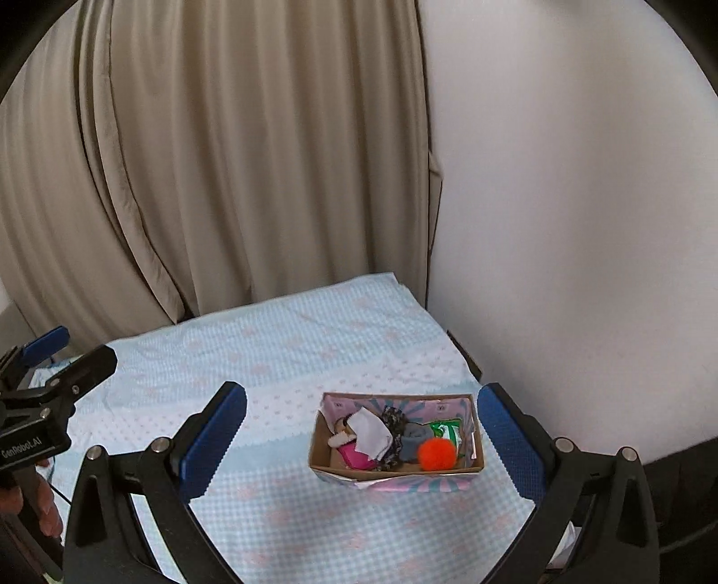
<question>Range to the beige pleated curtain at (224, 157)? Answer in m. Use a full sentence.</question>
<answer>From where the picture was taken, the beige pleated curtain at (224, 157) is about 0.723 m away.</answer>
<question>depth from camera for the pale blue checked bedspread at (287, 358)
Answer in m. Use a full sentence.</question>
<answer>From where the picture was taken, the pale blue checked bedspread at (287, 358) is about 0.730 m away.</answer>
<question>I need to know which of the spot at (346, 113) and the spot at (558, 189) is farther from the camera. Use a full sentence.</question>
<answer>Comparing the spot at (346, 113) with the spot at (558, 189), the object at greater depth is the spot at (346, 113).</answer>
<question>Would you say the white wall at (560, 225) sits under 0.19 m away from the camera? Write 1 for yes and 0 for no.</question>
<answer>0</answer>
